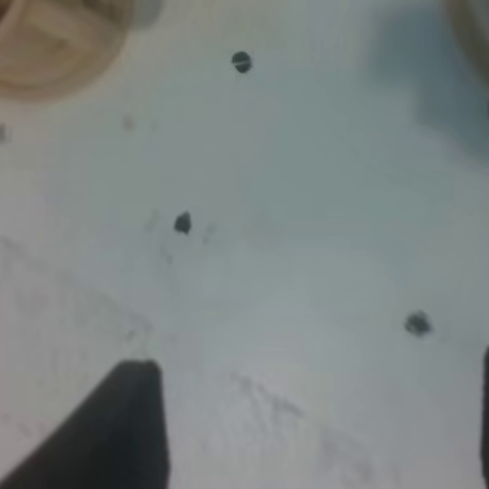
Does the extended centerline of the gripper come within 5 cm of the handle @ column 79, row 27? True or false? False.
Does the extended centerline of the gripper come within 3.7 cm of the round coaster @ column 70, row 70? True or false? False.
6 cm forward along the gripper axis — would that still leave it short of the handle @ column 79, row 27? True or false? True.
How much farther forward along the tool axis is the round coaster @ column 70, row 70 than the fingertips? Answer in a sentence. Only counting the approach direction, the round coaster @ column 70, row 70 is forward of the fingertip plane by 15.3 cm.
